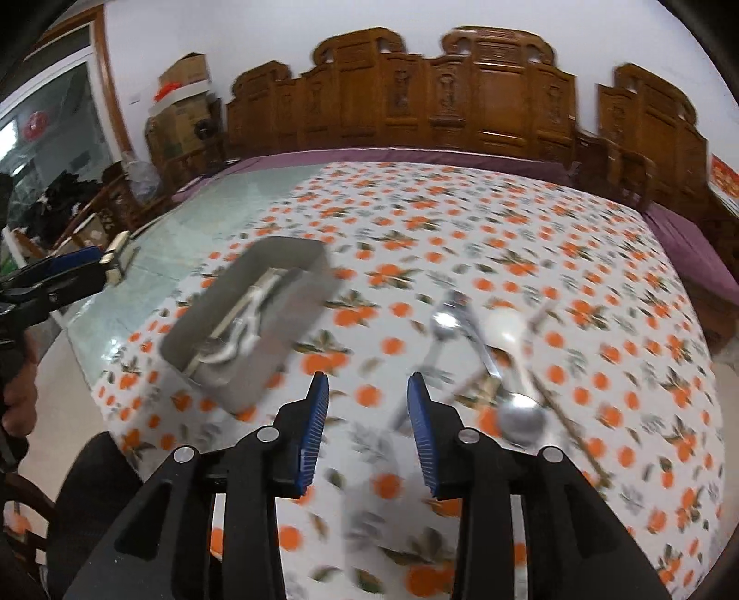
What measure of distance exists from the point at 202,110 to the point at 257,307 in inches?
81.43

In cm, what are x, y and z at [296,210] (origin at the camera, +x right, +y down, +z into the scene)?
(-14.1, -20.2, 53.1)

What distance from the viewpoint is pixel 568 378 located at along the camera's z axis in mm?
216

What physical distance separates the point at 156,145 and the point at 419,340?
2.212 metres

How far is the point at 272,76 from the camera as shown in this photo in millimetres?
1221

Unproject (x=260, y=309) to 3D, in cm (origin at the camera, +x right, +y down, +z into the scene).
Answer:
(-13.2, -0.3, 33.4)

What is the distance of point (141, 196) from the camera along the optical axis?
1314mm

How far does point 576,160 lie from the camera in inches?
31.38

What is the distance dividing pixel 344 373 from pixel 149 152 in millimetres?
2360

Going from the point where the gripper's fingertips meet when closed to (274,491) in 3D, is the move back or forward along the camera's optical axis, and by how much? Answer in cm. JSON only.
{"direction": "back", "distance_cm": 6.9}

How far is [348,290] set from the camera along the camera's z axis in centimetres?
34.0

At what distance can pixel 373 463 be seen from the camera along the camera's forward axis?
19.8cm

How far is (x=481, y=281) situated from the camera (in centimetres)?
32.1

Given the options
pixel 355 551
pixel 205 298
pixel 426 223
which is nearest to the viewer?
pixel 355 551

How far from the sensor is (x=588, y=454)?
0.162 meters

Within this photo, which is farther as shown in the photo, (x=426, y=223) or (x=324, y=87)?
(x=324, y=87)

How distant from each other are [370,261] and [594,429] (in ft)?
1.074

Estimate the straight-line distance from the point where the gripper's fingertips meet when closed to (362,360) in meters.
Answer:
0.140

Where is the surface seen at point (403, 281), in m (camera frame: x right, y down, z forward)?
(0.043, -0.036, 0.337)

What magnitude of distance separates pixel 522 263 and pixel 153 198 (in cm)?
205.2

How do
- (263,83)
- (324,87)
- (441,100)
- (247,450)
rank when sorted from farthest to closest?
(263,83), (324,87), (441,100), (247,450)

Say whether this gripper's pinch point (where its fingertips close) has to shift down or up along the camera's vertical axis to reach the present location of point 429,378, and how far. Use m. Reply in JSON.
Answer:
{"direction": "down", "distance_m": 0.023}

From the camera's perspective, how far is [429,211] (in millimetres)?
457

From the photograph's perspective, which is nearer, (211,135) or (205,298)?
(205,298)

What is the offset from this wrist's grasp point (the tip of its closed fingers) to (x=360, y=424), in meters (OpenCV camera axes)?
(-0.007, 0.057, 0.094)

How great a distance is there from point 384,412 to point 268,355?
0.116 metres

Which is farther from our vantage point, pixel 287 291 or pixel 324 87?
pixel 324 87
